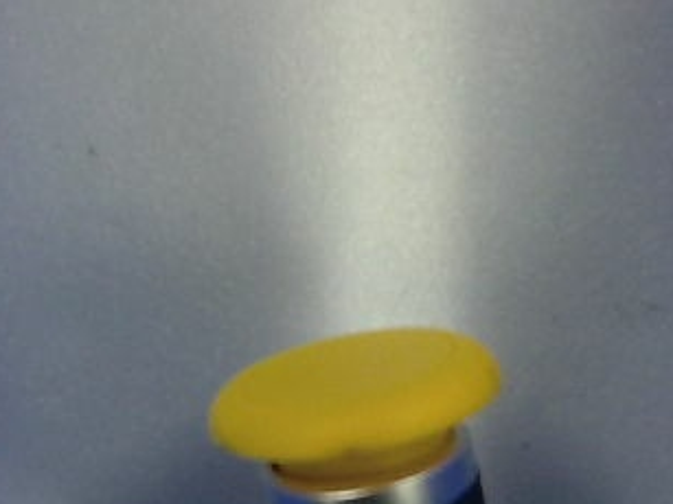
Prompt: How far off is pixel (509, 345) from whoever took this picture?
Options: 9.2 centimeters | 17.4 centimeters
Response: 17.4 centimeters

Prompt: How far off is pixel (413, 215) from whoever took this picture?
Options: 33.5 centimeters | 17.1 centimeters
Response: 17.1 centimeters

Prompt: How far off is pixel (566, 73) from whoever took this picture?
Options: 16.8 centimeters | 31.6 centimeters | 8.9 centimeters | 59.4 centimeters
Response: 16.8 centimeters

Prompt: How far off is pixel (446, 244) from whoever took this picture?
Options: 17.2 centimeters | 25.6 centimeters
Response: 17.2 centimeters

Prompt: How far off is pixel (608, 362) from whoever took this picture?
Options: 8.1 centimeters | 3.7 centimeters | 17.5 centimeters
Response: 17.5 centimeters

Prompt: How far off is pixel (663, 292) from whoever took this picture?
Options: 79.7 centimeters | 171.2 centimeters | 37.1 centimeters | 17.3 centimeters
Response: 17.3 centimeters

